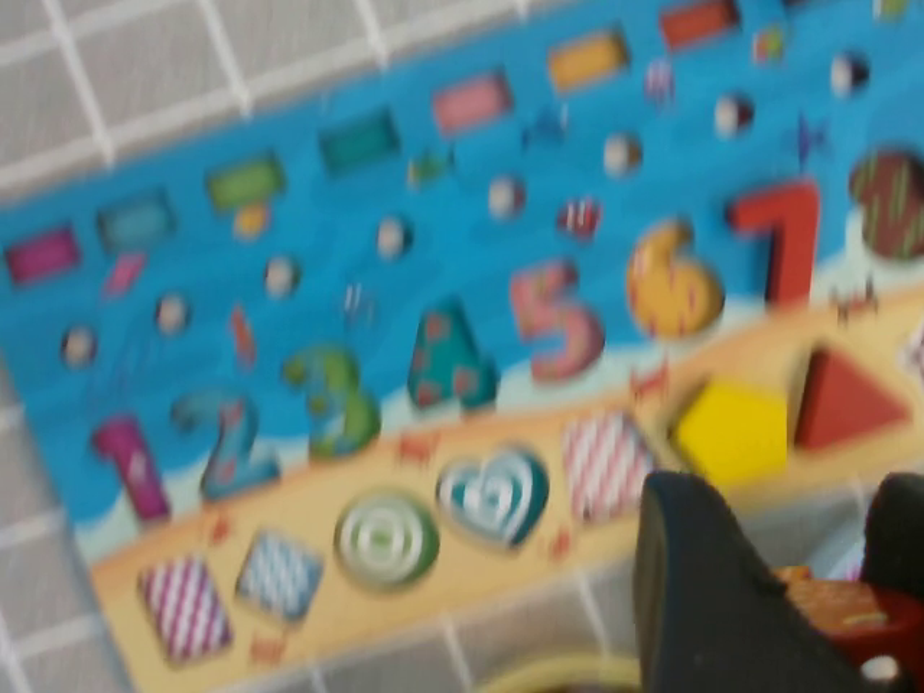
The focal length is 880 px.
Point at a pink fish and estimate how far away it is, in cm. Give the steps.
Pixel: (130, 266)
Endpoints: (112, 296), (136, 253)
Apparent size = √((136 − 112)² + (296 − 253)²) = 49 px
True size ≈ 1.7 cm
Distance from the camera = focal length × true size / apparent size = 880 × 1.7 / 49 = 30.5 cm
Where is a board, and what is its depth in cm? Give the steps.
Pixel: (364, 347)
Endpoints: (422, 58), (585, 565)
Apparent size = √((585 − 422)² + (565 − 58)²) = 533 px
True size ≈ 18.4 cm
Distance from the camera = focal length × true size / apparent size = 880 × 18.4 / 533 = 30.4 cm
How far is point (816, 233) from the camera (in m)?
0.291
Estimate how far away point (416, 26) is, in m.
0.309
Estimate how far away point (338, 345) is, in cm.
30.8
